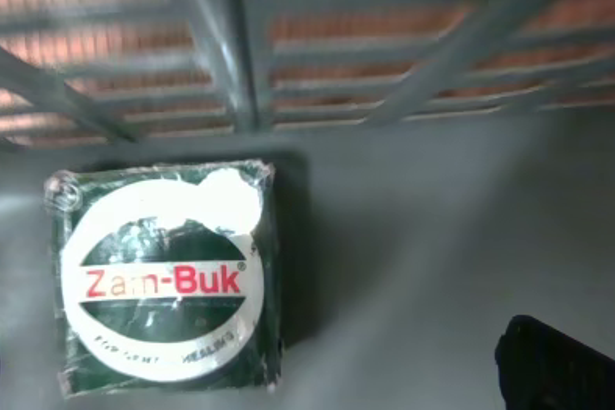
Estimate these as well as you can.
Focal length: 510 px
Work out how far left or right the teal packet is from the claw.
2.0 centimetres to the left
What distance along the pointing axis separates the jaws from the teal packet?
4.5 centimetres
